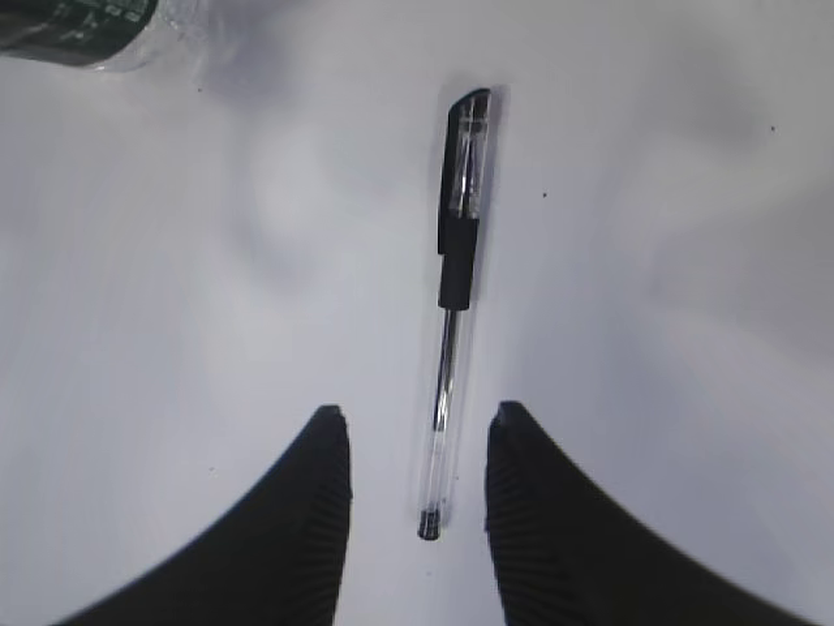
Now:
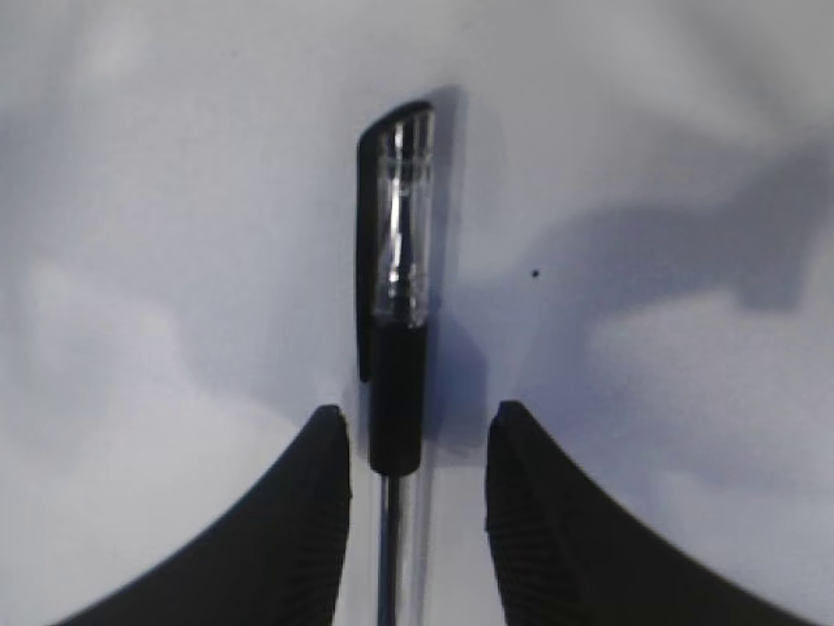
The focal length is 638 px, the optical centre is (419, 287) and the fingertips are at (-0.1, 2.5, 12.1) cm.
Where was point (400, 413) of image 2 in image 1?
[460, 270]
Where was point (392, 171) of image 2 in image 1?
[467, 126]
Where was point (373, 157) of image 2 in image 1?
[456, 118]
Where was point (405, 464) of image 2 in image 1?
[460, 304]
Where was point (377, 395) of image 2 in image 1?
[446, 261]
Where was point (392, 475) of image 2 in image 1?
[452, 309]
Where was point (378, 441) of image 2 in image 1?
[445, 287]
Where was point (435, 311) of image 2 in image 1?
[485, 215]
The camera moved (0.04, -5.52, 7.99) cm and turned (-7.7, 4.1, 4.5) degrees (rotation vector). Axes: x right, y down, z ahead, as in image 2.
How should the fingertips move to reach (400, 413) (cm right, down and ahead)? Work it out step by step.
Same point in image 1: (460, 270)
Lens distortion: small
With the camera's turn undone = (460, 270) rotated by (7.7, -4.1, -4.5) degrees = (410, 182)
Shift in y = 182 - 413 = -231 px
Pixels from centre = 182 - 287 = -105 px
Depth = (focal length · move down - pixels from centre · move ahead) / shift = (638 · (-5.52) - (-105) · 7.99) / (-231) = (-3521.76 - (-838.95)) / (-231) = -2682.81 / (-231) = 11.6 cm
Right of the camera = (x - centre x) · depth / focal length = (400 - 419) · 11.6 / 638 = -0.3 cm
Down from the camera = (y - centre y) · depth / focal length = (413 - 287) · 11.6 / 638 = 2.3 cm
From the fingertips = (right, down, depth) - fingertips = (-0.3, 2.3, 11.6) - (-0.1, 2.5, 12.1) = (-0.2, -0.2, -0.5) cm
Between the fingers? yes
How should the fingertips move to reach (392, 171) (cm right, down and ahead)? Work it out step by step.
Same point in image 1: (467, 126)
Lens distortion: small
With the camera's turn undone = (467, 126) rotated by (7.7, -4.1, -4.5) degrees = (406, 30)
Shift in y = 30 - 171 = -141 px
Pixels from centre = 30 - 287 = -257 px
Depth = (focal length · move down - pixels from centre · move ahead) / shift = (638 · (-5.52) - (-257) · 7.99) / (-141) = (-3521.76 - (-2053.43)) / (-141) = -1468.33 / (-141) = 10.4 cm
Right of the camera = (x - centre x) · depth / focal length = (392 - 419) · 10.4 / 638 = -0.4 cm
Down from the camera = (y - centre y) · depth / focal length = (171 - 287) · 10.4 / 638 = -1.9 cm
From the fingertips = (right, down, depth) - fingertips = (-0.4, -1.9, 10.4) - (-0.1, 2.5, 12.1) = (-0.3, -4.4, -1.7) cm
Between the fingers? no
